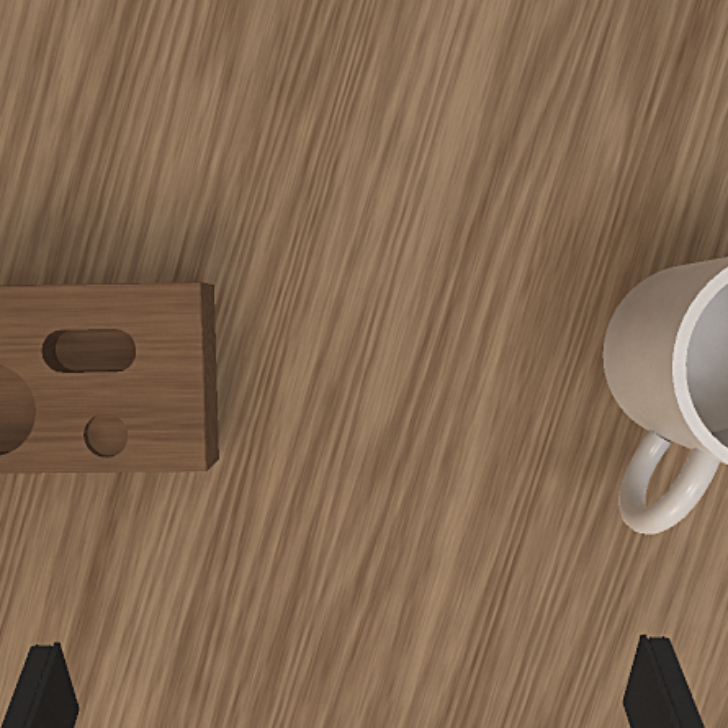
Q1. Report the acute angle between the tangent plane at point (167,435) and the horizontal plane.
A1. 0 degrees

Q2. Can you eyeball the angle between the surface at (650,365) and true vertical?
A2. 0 degrees

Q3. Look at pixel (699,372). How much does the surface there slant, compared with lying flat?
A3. 0 degrees

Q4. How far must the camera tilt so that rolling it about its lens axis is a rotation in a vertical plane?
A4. 87 degrees

